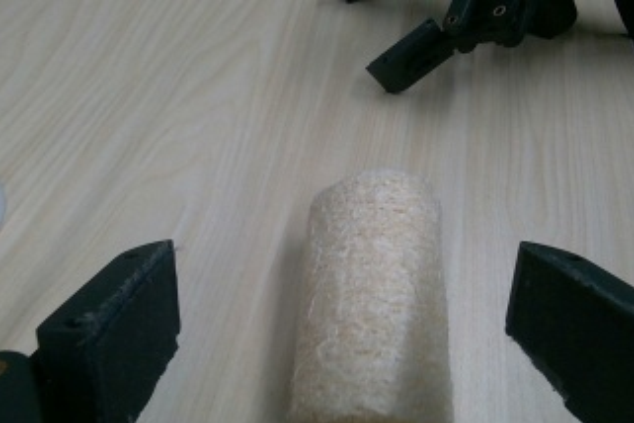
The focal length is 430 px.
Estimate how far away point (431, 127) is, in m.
0.229
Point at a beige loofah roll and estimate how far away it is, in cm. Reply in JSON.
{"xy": [372, 386], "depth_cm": 11.0}
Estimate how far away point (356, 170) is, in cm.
21.0
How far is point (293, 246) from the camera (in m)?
0.185
